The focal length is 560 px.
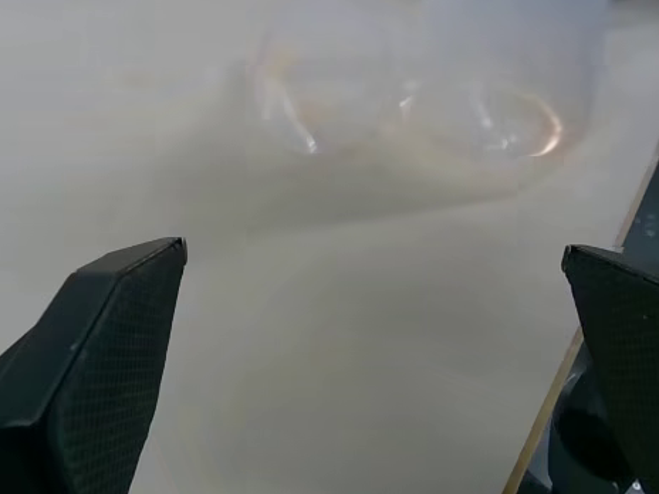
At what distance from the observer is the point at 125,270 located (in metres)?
0.08

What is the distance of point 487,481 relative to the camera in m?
0.14

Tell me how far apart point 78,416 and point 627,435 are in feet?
0.24

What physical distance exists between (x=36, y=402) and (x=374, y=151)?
0.626 ft

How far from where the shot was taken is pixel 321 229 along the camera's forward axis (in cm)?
19.8

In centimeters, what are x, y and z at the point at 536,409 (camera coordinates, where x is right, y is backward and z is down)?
(5.7, -15.4, 4.5)

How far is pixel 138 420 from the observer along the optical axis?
0.252ft

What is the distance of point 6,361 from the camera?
0.207 ft

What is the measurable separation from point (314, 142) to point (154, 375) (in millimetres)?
166

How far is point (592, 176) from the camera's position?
232 mm

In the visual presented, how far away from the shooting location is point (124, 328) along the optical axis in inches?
2.85

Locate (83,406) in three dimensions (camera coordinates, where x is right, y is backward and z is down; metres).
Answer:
(-0.027, -0.063, 0.018)

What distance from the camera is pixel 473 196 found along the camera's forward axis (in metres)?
0.22

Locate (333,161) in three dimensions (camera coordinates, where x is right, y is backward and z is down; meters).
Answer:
(0.001, -0.227, -0.035)

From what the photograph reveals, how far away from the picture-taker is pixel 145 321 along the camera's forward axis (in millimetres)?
80
